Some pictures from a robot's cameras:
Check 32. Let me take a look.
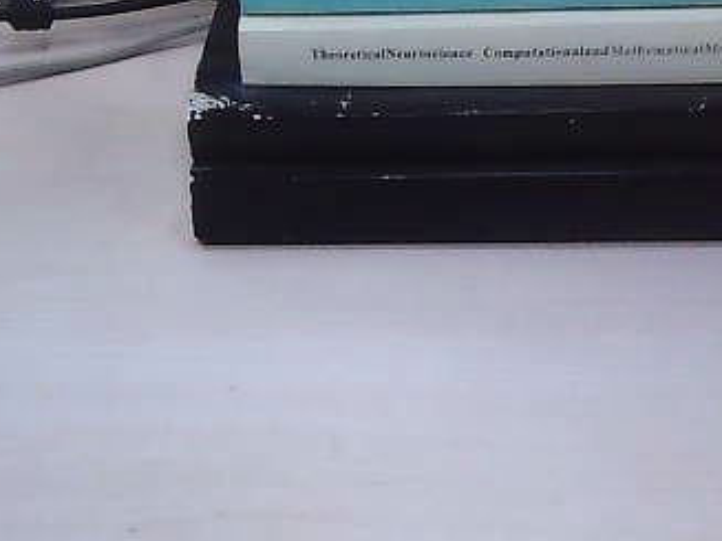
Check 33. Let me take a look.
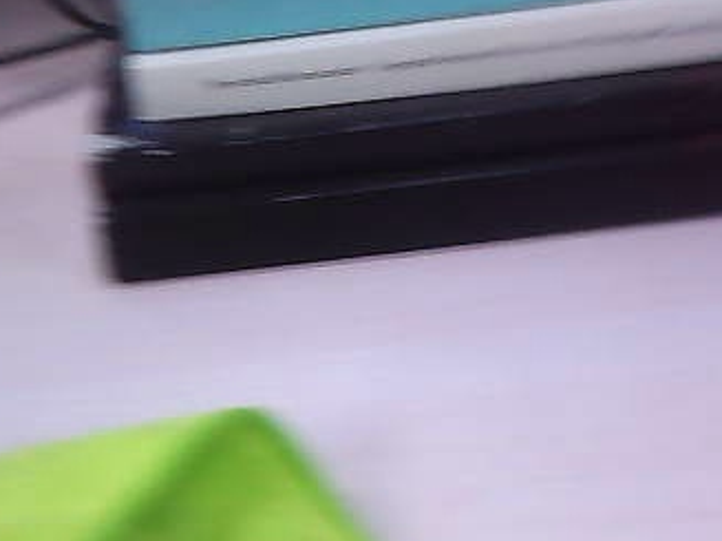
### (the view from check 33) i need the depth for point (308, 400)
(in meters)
0.316 m

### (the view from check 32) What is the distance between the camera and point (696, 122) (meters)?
0.368 m

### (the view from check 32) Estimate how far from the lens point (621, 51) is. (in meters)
0.376 m

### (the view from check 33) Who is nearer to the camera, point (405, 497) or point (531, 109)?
Point (405, 497)

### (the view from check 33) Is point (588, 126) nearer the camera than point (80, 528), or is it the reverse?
Point (80, 528)

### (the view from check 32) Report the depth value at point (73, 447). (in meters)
0.290 m

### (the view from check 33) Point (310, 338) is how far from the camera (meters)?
0.343 m

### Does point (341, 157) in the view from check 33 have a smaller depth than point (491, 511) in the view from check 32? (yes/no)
No

